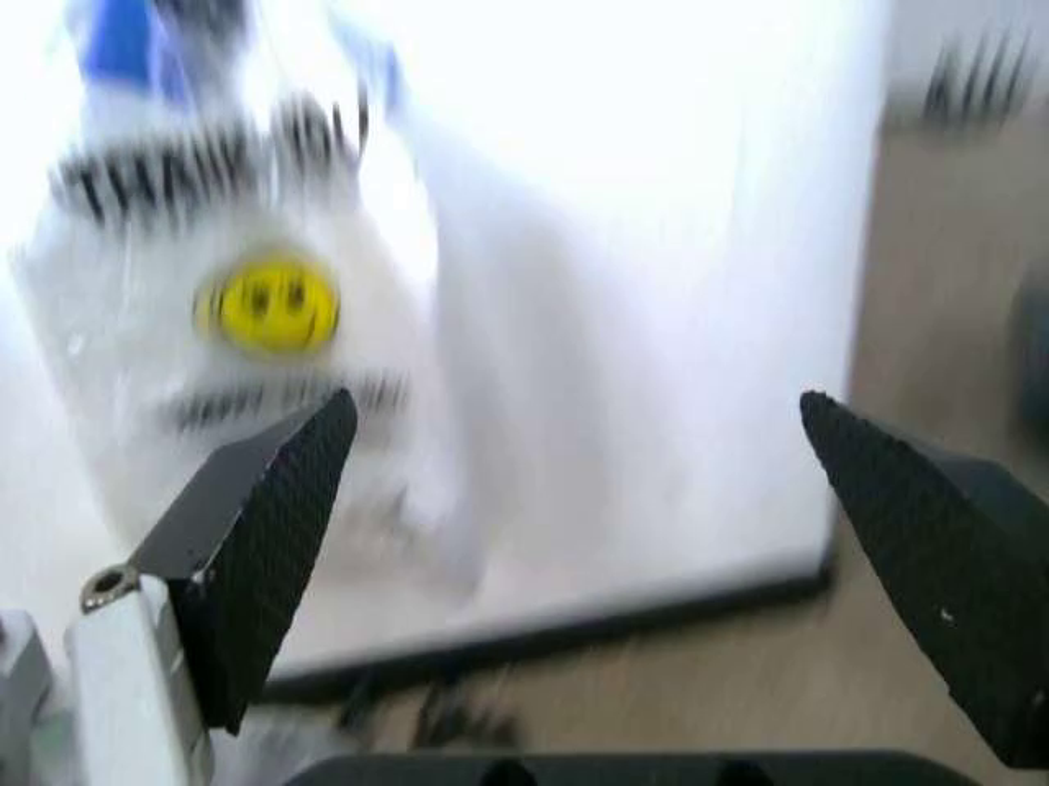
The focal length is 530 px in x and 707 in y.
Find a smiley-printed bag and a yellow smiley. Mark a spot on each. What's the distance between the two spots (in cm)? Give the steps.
Smiley-printed bag: pixel (227, 261), depth: about 40.7 cm
Yellow smiley: pixel (274, 307), depth: about 41.7 cm
Offset across the image: about 4.1 cm
Depth offset = 41.7 - 40.7 = 1.0 cm
Total distance = sqrt(offset across the image^2 + depth offset^2) = sqrt(4.1^2 + 1.0^2) = 4.2 cm
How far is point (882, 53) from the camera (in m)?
0.417
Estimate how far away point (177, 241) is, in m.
0.396
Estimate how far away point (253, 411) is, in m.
0.445
